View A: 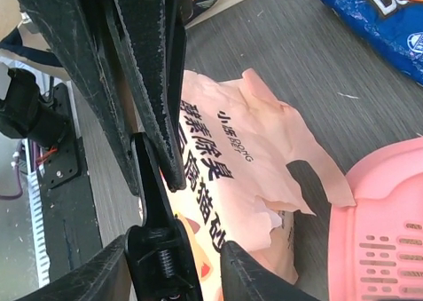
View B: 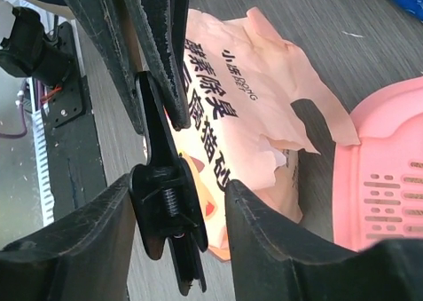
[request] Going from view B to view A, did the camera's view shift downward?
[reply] no
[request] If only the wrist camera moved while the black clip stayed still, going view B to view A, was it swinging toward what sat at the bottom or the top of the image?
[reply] the top
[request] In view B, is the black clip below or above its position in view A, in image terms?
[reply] above
